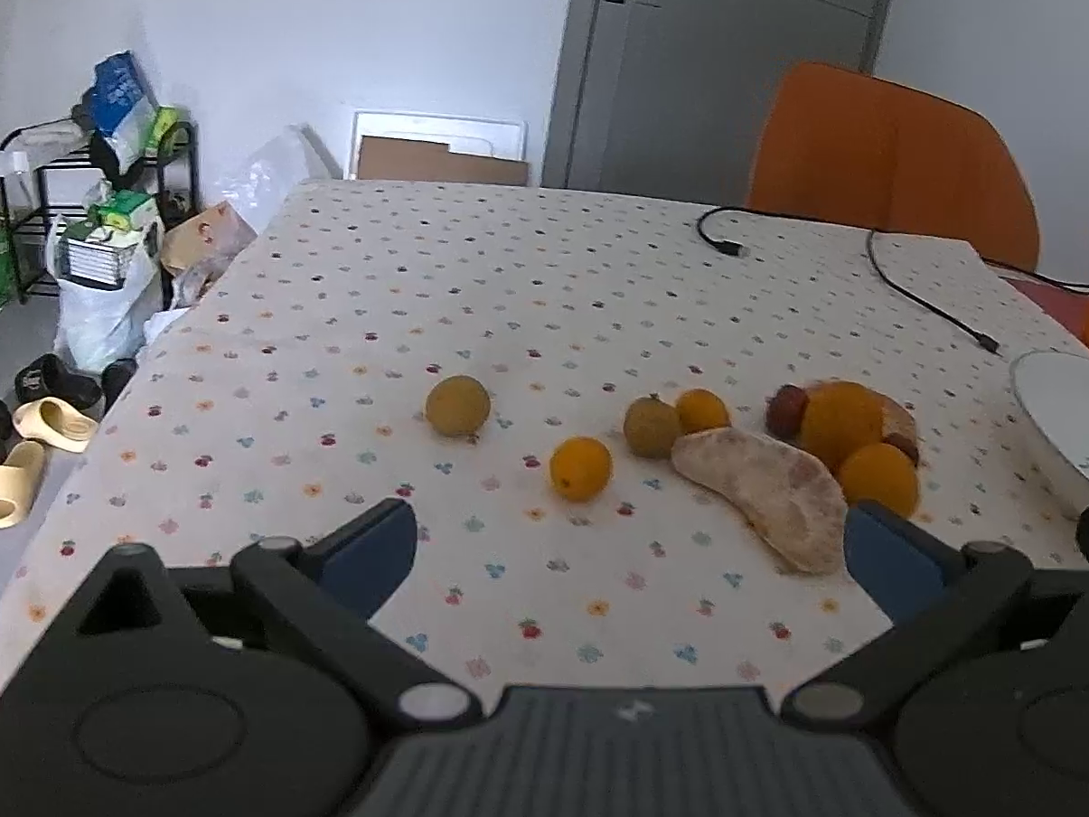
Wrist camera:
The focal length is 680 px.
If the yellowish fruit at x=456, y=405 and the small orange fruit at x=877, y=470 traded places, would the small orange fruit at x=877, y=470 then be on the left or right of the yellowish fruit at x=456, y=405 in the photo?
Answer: left
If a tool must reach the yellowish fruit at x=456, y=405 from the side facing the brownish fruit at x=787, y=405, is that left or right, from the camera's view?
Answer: right
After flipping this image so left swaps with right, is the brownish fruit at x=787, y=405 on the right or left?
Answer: left
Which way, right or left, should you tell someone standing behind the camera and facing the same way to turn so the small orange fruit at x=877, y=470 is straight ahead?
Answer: right
